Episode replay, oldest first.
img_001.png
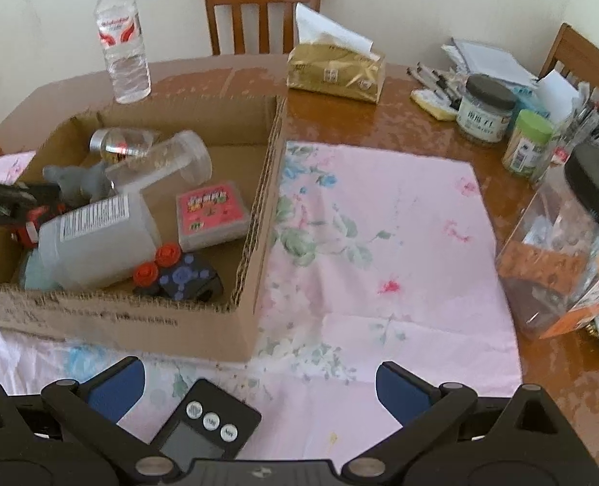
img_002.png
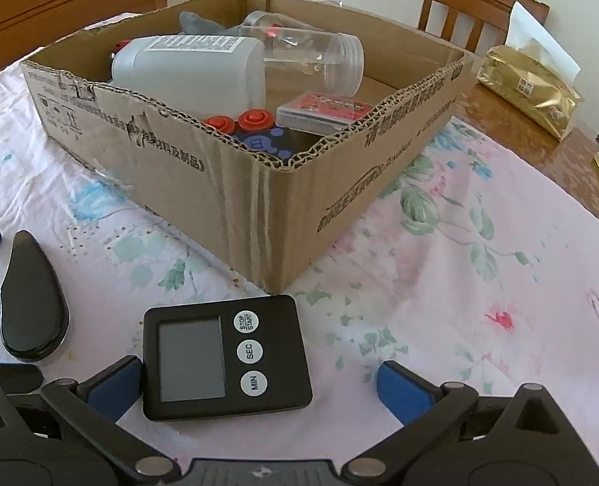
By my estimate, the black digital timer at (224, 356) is 14cm from the camera.
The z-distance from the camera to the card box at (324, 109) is 19cm.
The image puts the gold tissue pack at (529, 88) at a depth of 33cm.
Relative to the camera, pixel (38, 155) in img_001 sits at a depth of 29cm.
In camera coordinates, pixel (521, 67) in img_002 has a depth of 33cm.
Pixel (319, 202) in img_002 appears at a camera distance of 14cm.
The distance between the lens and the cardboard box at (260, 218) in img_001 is 22cm.
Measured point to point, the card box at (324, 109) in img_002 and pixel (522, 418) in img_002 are 18cm apart.
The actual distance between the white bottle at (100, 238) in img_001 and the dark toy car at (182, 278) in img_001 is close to 6cm.
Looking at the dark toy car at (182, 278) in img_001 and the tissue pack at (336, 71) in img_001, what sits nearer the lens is the dark toy car.
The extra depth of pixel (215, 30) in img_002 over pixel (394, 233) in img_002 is 5cm.
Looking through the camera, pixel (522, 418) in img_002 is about 7cm away.
